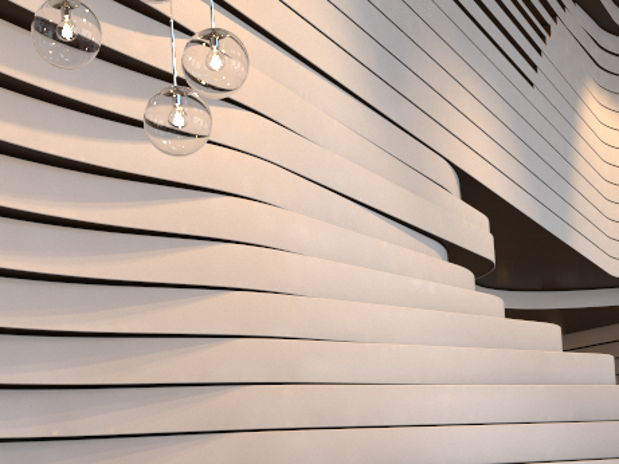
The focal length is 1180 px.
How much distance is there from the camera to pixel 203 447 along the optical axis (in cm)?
439

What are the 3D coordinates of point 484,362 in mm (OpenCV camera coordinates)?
(788, 583, 5333)

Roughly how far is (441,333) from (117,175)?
177 cm

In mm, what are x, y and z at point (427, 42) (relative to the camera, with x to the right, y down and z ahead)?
(660, -1035, 6947)

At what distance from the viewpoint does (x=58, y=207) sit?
407 centimetres

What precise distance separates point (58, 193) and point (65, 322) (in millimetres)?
441

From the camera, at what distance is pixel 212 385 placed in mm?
4576

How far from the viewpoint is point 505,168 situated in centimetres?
814

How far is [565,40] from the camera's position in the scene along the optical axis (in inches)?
415

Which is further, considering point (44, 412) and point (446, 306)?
point (446, 306)

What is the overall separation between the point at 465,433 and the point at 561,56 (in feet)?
19.2

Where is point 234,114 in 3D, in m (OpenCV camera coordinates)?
(-0.29, -0.44, 4.72)

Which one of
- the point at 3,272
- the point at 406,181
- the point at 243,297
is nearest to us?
the point at 3,272

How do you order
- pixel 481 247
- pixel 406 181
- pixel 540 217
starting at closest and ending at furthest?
1. pixel 406 181
2. pixel 481 247
3. pixel 540 217

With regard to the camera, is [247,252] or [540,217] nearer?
[247,252]

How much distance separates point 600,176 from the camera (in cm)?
1123

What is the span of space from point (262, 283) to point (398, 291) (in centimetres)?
96

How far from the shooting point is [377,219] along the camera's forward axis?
228 inches

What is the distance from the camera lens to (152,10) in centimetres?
433

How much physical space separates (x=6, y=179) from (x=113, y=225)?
1.53ft

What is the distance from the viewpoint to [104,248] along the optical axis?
4247mm

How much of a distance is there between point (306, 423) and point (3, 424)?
118 cm

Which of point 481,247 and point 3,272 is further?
point 481,247
